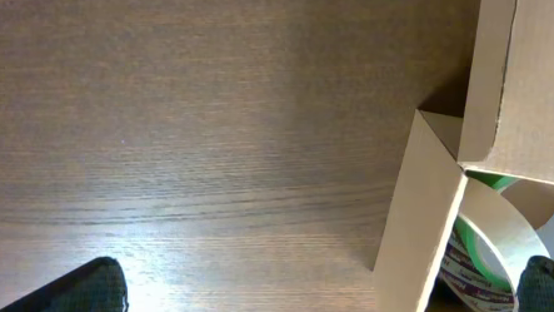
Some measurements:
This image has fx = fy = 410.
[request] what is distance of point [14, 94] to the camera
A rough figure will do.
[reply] 298 mm
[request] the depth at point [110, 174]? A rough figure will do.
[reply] 310 mm
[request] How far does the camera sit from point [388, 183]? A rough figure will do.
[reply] 281 mm
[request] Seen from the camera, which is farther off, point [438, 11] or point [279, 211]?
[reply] point [279, 211]
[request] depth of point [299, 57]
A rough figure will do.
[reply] 258 mm
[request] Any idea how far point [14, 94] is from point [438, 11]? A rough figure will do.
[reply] 288 mm
